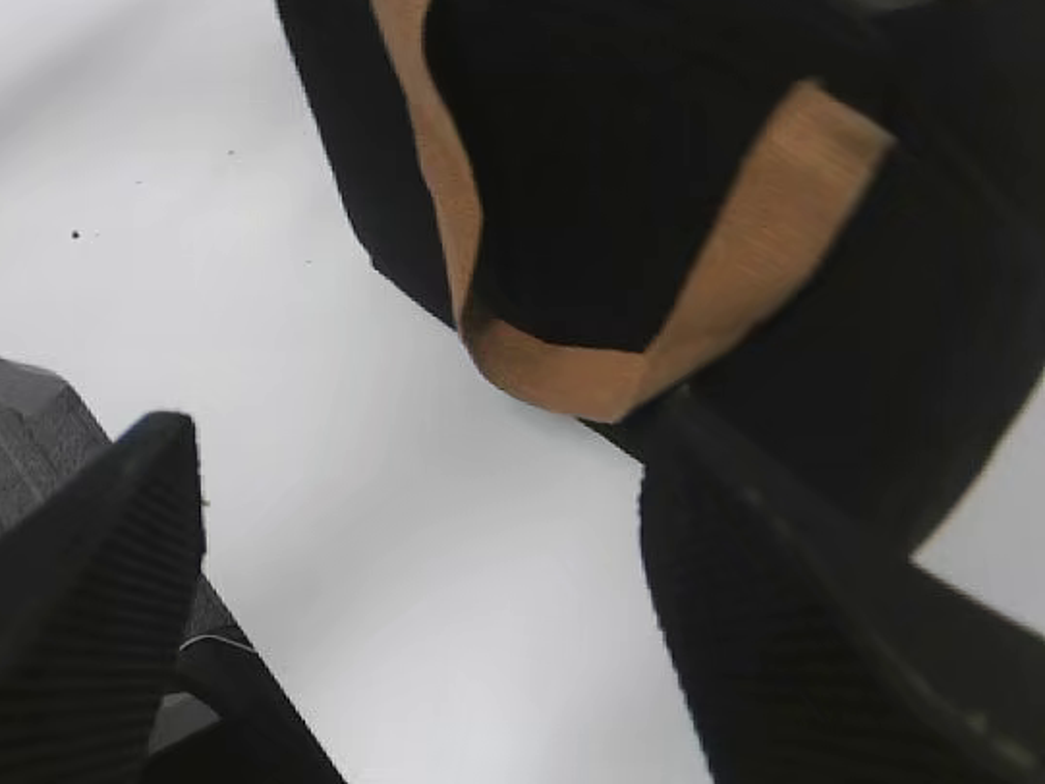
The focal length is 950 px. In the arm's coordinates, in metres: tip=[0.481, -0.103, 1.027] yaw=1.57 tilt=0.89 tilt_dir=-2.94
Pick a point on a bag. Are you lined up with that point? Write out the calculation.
Bag: pixel (621, 147)
Where the gripper would land if it went straight down: (583, 644)
Gap right in the picture ~ 0.033 m
Gap up in the picture ~ 0.128 m
Picture right, in the arm's axes = (cos(yaw), sin(yaw)) = (cos(1.57), sin(1.57)) = (0.001, 1.000)
Picture up, in the arm's axes = (-sin(yaw), cos(yaw)) = (-1.000, 0.001)
Move = gap right * picture right + gap up * picture up = 0.033 * (0.001, 1.000) + 0.128 * (-1.000, 0.001) = (-0.128, 0.033) m
Target = tip + move = (0.481, -0.103) + (-0.128, 0.033) = (0.353, -0.070) m
Distance to move = sqrt((-0.128)**2 + 0.033**2) = 0.132 m
Lined up (within 0.02 m)? 0.132 >= 0.02, so no
